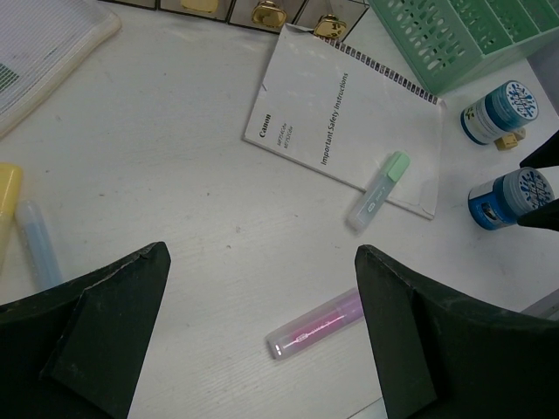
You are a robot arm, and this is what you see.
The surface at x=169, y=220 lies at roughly 32 centimeters from the camera.
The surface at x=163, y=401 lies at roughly 27 centimeters from the camera.
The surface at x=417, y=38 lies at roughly 48 centimeters from the camera.
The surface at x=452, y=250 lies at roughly 43 centimeters from the camera.
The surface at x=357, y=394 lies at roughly 33 centimeters from the camera.
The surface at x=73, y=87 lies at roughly 32 centimeters from the camera.
